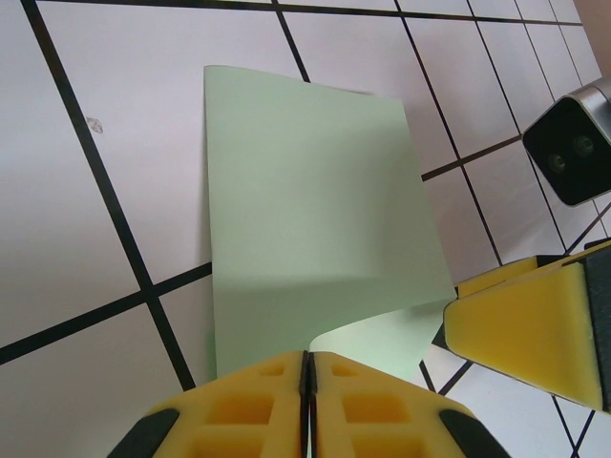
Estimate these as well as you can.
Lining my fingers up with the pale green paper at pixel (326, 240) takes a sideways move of 0.7 centimeters to the right.
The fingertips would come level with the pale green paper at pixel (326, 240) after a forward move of 7.0 centimeters.
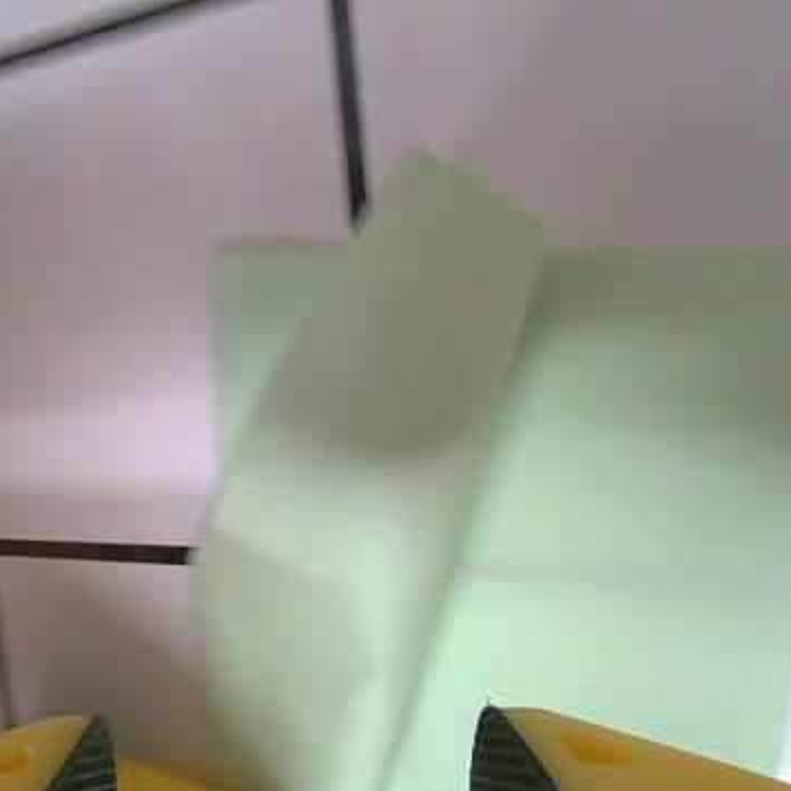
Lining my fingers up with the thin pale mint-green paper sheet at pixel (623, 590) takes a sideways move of 5.1 centimeters to the right.
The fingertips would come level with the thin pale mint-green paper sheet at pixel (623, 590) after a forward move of 4.2 centimeters.
